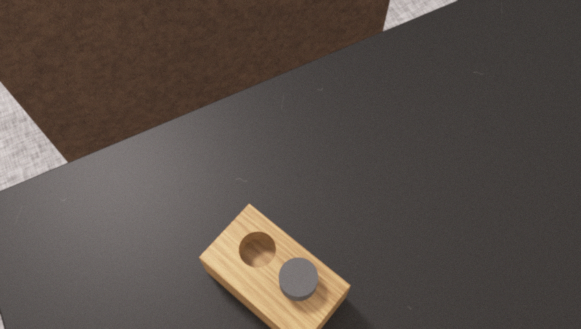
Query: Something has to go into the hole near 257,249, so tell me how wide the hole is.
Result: 28 millimetres
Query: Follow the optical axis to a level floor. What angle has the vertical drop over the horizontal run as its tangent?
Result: 65°
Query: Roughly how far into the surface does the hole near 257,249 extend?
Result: 20 millimetres
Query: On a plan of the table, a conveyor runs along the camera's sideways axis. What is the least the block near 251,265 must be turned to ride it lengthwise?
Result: 40°
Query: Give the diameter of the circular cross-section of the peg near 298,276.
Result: 28 millimetres
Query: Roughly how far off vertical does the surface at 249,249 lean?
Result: 89°
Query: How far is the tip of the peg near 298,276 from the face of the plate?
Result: 16 millimetres
